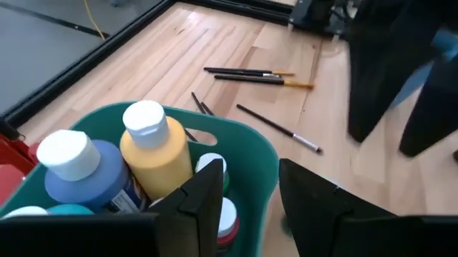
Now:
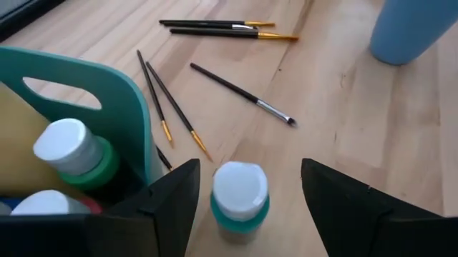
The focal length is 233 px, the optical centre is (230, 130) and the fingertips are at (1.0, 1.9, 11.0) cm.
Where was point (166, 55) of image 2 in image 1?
[215, 96]
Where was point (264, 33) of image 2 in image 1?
[288, 81]
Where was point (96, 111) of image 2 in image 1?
[209, 147]
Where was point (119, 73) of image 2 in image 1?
[244, 125]
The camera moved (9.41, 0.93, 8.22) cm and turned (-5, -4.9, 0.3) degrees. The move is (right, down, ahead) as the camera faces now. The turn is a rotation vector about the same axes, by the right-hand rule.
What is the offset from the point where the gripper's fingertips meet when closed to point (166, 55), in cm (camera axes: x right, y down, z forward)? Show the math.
Same point in image 1: (215, 96)
Lens distortion: small
Without the rotation = (215, 96) rotated by (5, 4.9, -0.3) degrees = (235, 75)
Parallax in x = 235 - 166 = 69 px
Pixels from centre = 235 - 230 = 5 px
Depth = (focal length × move right - pixels from centre × move ahead) / parallax = (233 × 9.41 - 5 × 8.22) / 69 = (2192.53 - 41.1) / 69 = 2151.43 / 69 = 31.2 cm
Right of the camera ≈ -8.7 cm
Down from the camera ≈ -10.2 cm
From the fingertips = (right, down, depth) - fingertips = (-8.7, -10.2, 31.2) - (1.0, 1.9, 11.0) = (-9.7, -12.1, 20.2) cm
Would closing now pinch that exact spot? no
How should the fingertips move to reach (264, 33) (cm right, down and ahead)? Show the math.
Same point in image 1: (288, 81)
Lens distortion: small
Without the rotation = (288, 81) rotated by (5, 4.9, -0.3) degrees = (311, 57)
Parallax in x = 311 - 264 = 47 px
Pixels from centre = 311 - 230 = 81 px
Depth = (focal length × move right - pixels from centre × move ahead) / parallax = (233 × 9.41 - 81 × 8.22) / 47 = (2192.53 - 665.82) / 47 = 1526.71 / 47 = 32.5 cm
Right of the camera ≈ 4.7 cm
Down from the camera ≈ -13.7 cm
From the fingertips = (right, down, depth) - fingertips = (4.7, -13.7, 32.5) - (1.0, 1.9, 11.0) = (3.7, -15.6, 21.5) cm
Would closing now pinch that exact spot? no
